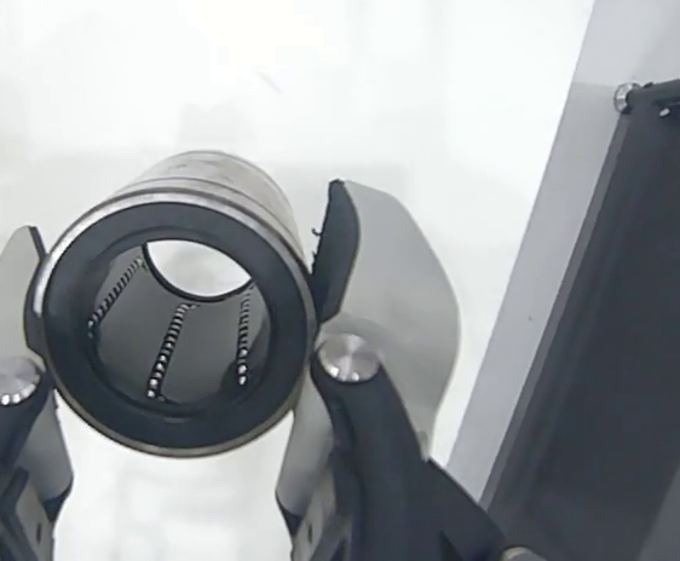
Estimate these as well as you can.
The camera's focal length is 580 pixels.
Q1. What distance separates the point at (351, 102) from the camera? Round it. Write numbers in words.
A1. twenty centimetres

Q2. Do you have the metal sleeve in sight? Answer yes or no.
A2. yes

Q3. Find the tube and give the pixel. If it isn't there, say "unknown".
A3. (219, 196)

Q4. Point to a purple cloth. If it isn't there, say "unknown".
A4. unknown

